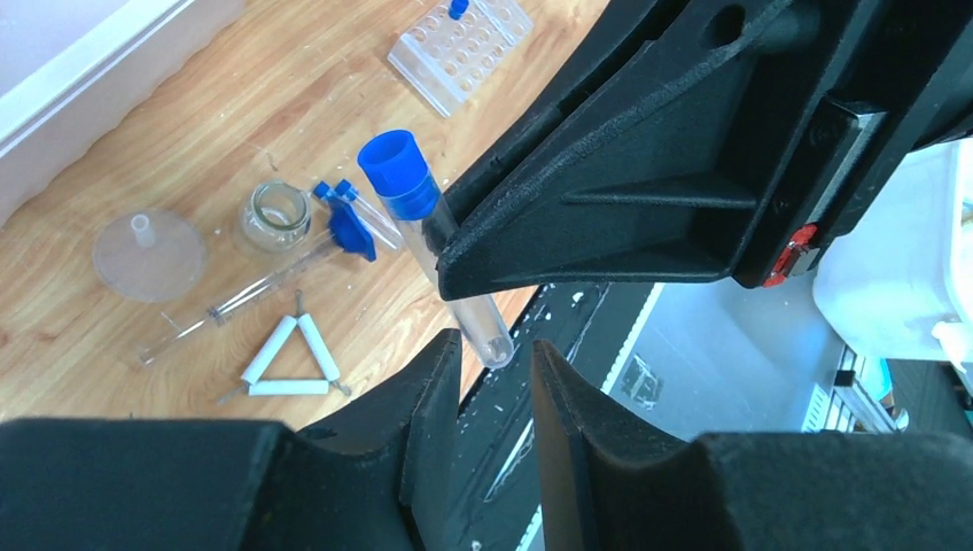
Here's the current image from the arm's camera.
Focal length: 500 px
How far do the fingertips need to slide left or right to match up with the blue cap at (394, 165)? 0.019 metres left
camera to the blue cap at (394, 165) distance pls Around 0.099 metres
